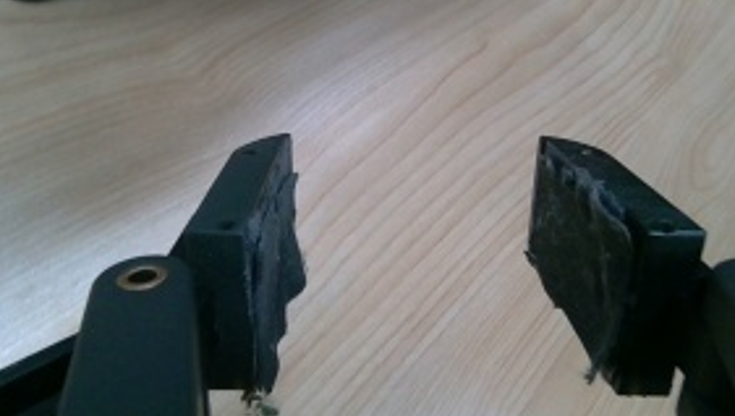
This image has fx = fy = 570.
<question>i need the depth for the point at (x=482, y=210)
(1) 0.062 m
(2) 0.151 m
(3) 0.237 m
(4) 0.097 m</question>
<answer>3</answer>
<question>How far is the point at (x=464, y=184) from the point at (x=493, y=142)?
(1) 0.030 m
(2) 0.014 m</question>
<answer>1</answer>
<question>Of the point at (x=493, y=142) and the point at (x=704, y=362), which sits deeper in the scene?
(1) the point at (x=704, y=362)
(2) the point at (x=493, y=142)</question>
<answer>2</answer>
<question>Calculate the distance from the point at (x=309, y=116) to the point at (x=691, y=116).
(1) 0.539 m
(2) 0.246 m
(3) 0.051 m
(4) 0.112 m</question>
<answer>2</answer>
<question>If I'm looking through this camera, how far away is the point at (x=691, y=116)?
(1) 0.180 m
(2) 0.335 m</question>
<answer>2</answer>
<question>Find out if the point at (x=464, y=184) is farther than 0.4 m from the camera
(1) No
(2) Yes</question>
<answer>1</answer>
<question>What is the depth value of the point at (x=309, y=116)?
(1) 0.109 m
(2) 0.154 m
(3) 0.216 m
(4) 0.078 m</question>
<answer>3</answer>
